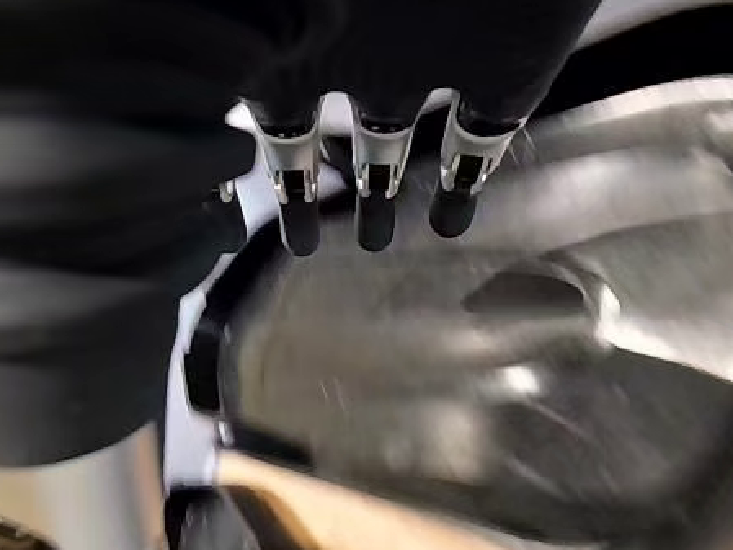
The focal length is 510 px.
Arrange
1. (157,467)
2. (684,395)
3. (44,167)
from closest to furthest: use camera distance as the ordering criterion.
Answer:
(44,167)
(157,467)
(684,395)

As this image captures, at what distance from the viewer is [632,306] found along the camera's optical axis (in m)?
0.164

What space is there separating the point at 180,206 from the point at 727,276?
6.15 inches

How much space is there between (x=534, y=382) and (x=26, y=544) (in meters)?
0.149

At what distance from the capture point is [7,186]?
0.146ft

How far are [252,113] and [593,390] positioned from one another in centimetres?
12.7

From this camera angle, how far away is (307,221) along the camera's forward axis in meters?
0.161

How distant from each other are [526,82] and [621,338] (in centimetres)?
10.5

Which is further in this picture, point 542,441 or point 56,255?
point 542,441

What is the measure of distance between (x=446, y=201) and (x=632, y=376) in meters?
0.076

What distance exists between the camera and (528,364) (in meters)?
0.177

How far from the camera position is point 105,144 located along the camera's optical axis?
4.8cm

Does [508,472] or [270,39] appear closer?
[270,39]

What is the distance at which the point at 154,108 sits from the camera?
0.052 meters

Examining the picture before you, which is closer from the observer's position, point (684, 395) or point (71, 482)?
point (71, 482)

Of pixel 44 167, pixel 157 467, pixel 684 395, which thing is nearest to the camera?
pixel 44 167

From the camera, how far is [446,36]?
0.075 m

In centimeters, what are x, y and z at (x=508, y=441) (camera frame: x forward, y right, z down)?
(16.8, 4.7, 5.5)

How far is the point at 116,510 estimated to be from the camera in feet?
0.217

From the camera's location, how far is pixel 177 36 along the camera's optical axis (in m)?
0.050

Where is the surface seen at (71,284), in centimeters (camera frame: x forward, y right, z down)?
(5.2, -3.0, 0.1)

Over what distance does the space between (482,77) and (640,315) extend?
11.0cm

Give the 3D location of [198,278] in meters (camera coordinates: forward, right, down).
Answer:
(0.065, -0.022, 0.000)
